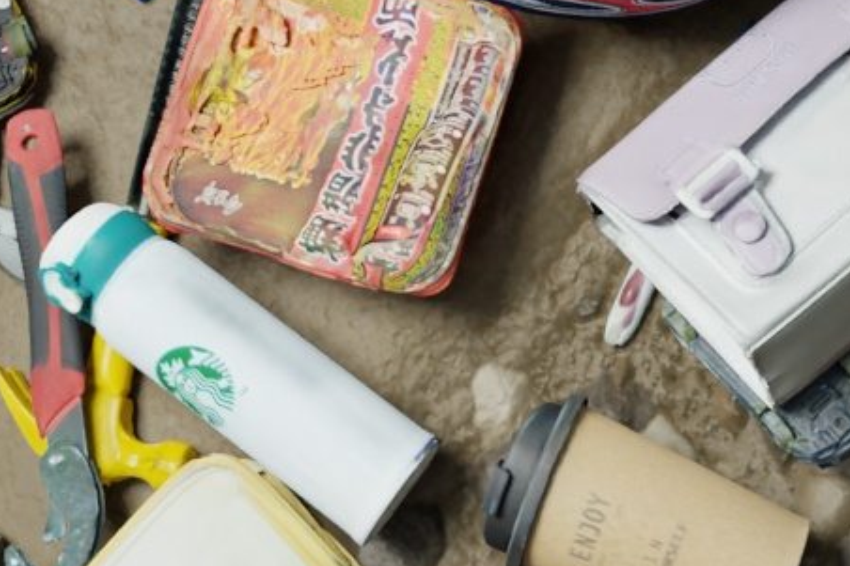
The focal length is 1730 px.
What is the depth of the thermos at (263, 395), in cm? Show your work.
Edge pixels: (62, 223), (405, 495)
True size across the view ≈ 22.7 cm
Apparent size = √((405 - 62)² + (495 - 223)²) = 438 px
Depth = focal length × true size / apparent size = 1730 × 22.7 / 438 = 89.7 cm
